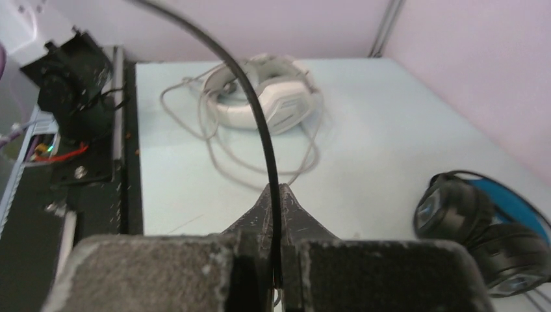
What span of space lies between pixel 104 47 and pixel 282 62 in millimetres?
427

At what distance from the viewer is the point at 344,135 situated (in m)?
0.542

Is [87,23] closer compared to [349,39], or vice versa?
[87,23]

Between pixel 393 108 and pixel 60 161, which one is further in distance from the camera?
pixel 393 108

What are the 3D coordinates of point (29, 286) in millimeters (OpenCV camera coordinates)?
(-251, 131, 280)

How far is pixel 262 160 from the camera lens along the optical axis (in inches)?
18.11

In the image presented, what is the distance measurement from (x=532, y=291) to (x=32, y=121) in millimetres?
762

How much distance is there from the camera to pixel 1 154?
38.5 centimetres

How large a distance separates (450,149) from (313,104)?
308 millimetres

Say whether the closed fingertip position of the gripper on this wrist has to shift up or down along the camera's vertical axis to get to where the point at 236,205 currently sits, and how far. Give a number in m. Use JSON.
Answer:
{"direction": "down", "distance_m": 0.051}

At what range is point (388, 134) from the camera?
22.41 inches

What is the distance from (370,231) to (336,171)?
4.49 inches

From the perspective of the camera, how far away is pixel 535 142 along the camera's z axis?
0.542 metres

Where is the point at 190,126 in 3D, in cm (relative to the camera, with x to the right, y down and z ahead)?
(-15.3, -5.3, 49.0)

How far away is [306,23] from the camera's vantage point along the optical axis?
0.755 metres

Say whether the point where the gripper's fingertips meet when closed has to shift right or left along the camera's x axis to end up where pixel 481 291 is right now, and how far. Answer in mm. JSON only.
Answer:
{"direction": "right", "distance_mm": 24}

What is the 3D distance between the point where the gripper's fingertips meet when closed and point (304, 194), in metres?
0.281

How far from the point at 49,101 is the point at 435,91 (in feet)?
2.637

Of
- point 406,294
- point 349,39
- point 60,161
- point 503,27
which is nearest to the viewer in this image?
point 406,294

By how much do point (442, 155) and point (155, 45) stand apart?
2.245 ft

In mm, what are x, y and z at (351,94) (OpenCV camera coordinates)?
(173, -145, 656)

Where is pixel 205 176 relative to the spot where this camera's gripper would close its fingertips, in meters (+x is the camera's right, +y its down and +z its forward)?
(-0.107, 0.012, 0.269)

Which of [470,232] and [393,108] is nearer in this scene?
[470,232]

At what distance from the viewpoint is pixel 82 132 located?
0.393 meters

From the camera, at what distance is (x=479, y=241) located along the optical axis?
31.6 cm

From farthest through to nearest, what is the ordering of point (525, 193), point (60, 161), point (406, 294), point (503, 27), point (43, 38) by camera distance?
point (503, 27)
point (525, 193)
point (60, 161)
point (43, 38)
point (406, 294)

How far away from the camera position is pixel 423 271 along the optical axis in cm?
3.2
